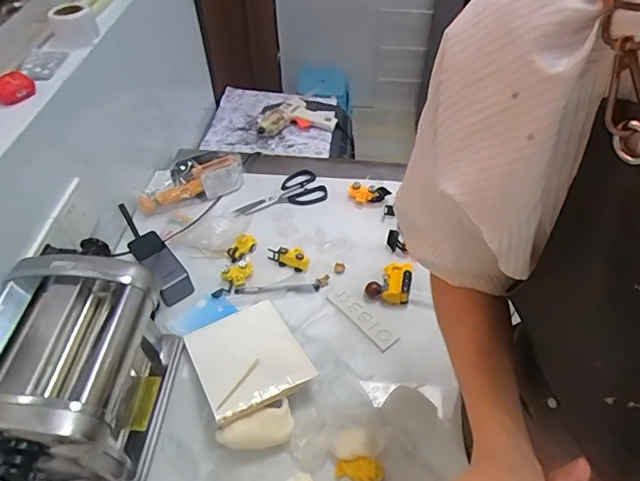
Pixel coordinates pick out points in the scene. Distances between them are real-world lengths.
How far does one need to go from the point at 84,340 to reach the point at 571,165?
523 millimetres

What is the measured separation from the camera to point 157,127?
1209mm

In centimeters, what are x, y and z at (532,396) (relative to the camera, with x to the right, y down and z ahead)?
(20.6, 15.1, 45.8)

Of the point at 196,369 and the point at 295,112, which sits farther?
the point at 295,112

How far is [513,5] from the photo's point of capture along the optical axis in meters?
0.25

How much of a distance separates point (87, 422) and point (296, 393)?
0.27 meters

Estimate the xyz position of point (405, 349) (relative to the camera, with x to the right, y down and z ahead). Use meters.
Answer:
(0.127, 0.163, 0.704)

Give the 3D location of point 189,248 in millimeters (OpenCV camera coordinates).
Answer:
(-231, 15, 836)

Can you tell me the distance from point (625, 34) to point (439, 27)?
6.634 ft

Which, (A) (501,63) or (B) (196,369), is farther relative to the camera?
(B) (196,369)

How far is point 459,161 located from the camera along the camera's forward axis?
0.28 m

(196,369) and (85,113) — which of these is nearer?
(196,369)

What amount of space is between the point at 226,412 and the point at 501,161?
482 mm

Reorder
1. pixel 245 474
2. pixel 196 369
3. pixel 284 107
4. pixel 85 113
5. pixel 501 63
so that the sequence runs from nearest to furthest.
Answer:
pixel 501 63 → pixel 245 474 → pixel 196 369 → pixel 85 113 → pixel 284 107

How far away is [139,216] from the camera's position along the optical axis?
35.18 inches

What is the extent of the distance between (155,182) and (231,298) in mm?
294

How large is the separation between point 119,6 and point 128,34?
57 millimetres

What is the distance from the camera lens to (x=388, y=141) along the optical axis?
208.8cm

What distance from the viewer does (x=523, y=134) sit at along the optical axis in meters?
0.24

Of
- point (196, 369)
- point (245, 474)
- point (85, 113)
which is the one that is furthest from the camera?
point (85, 113)

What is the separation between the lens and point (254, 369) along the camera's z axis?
0.65 meters

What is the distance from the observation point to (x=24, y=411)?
0.45 meters

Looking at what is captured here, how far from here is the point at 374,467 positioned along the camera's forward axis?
58.8 centimetres
